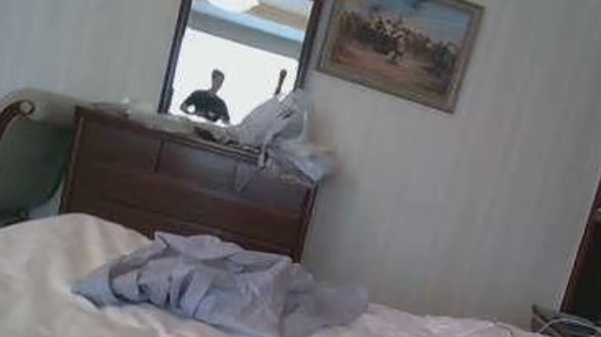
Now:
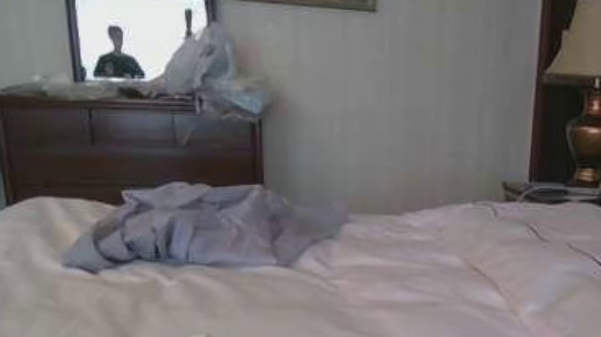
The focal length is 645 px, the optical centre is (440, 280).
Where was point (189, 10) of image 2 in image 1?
[284, 71]
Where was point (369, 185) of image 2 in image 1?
[404, 273]
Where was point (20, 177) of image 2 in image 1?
[79, 187]
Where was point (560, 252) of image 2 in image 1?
out of view
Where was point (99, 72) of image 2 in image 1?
[185, 107]
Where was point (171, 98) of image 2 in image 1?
[239, 148]
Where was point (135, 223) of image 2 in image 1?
[156, 266]
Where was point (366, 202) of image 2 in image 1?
[397, 288]
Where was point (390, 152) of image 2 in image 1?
[433, 247]
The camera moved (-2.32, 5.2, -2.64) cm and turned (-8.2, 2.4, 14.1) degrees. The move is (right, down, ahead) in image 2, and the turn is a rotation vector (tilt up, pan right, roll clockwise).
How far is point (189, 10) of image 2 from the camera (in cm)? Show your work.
Match in image 1: (284, 71)
Lens distortion: small
Corrected for the turn = (284, 71) rotated by (8.2, -2.4, -14.1) degrees = (184, 13)
Disparity in x = 184 - 189 = -5 px, too small to triangulate
Depth ≈ 328.3 cm
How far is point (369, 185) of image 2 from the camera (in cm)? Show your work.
Match in image 1: (404, 273)
Lens distortion: small
Corrected for the turn = (404, 273) rotated by (8.2, -2.4, -14.1) degrees = (364, 193)
Disparity in y = 193 - 185 = 8 px, too small to triangulate
Depth ≈ 377.3 cm
